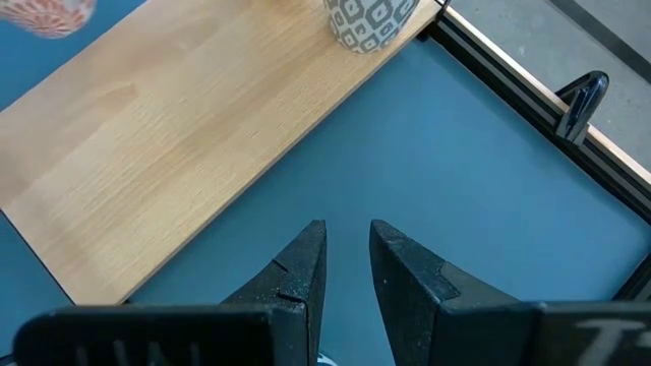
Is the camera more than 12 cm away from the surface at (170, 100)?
yes
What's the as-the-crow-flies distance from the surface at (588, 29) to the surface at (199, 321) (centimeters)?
It comes to 175.4 cm.
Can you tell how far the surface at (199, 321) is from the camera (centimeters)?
3.4 cm from the camera.
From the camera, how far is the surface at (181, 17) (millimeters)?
It's roughly 299 mm from the lens.
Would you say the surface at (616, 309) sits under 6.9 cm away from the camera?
yes
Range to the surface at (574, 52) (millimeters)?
Depth: 1274 mm.
